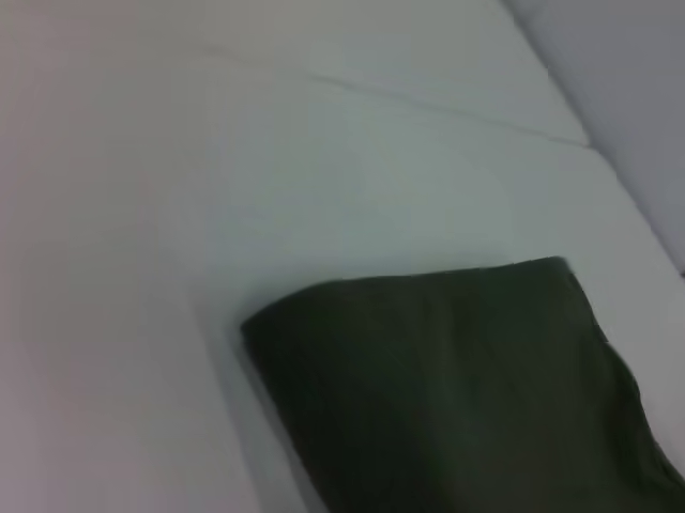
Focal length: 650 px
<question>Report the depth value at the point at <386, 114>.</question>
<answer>47.4 cm</answer>
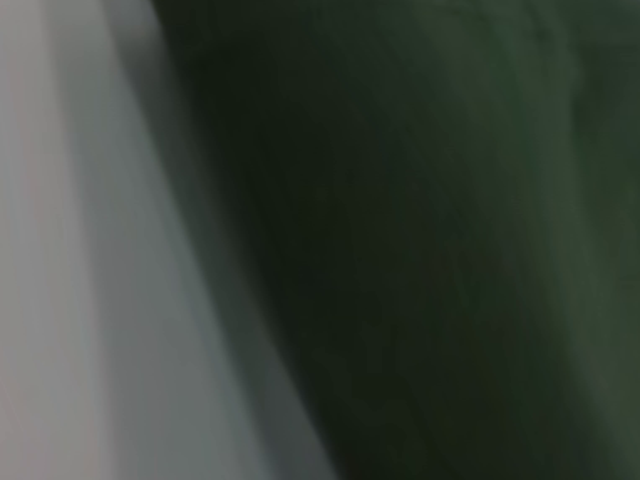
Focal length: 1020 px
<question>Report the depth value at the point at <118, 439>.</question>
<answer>16.5 cm</answer>
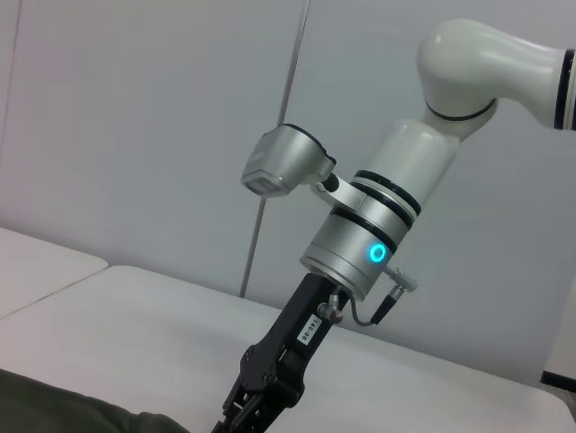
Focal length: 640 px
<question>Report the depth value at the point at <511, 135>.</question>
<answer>73.7 cm</answer>
